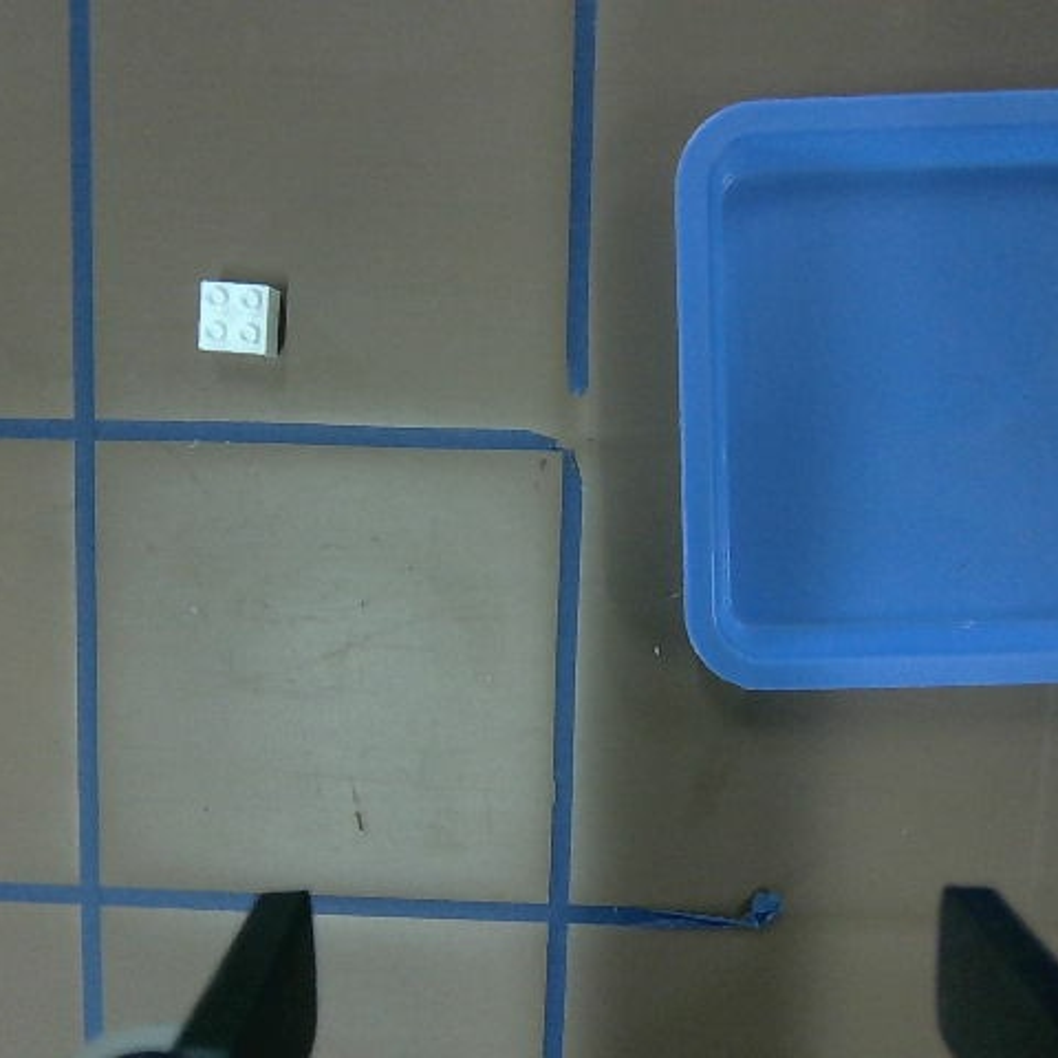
Operator: What does the block measure across? Answer in mm.
Robot: 36
